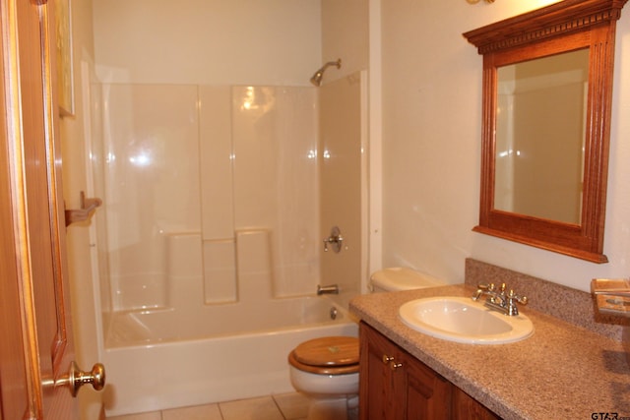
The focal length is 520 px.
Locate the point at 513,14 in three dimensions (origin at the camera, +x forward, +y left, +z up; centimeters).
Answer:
(184, -70, 69)

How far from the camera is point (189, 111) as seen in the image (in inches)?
140

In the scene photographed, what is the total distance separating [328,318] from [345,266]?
46 centimetres

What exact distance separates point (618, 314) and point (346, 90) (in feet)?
7.53

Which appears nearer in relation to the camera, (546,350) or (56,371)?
(56,371)

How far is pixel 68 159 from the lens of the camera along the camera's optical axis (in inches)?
88.1

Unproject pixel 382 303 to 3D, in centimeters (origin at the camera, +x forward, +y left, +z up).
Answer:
(190, -25, -34)

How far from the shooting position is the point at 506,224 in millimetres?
1916

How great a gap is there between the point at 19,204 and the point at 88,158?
236 cm

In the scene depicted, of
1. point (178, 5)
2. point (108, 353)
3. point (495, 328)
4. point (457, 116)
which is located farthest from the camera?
point (178, 5)

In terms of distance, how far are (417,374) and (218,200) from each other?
2406 mm

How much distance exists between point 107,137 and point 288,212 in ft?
4.42

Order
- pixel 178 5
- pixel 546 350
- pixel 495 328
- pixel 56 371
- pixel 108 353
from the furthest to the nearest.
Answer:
pixel 178 5 → pixel 108 353 → pixel 495 328 → pixel 546 350 → pixel 56 371

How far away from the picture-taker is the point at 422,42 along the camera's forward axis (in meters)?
2.44

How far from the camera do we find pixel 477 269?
2.08 metres

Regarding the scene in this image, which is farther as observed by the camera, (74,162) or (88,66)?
(88,66)

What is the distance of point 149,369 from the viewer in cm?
287

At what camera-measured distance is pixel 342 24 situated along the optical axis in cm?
332

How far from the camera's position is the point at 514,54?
184cm

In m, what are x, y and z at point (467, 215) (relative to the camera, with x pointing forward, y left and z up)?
(2.17, -0.64, -0.02)

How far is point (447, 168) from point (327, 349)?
1026 millimetres

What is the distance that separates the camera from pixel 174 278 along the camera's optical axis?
11.8 feet

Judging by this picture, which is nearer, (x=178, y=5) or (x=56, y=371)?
(x=56, y=371)
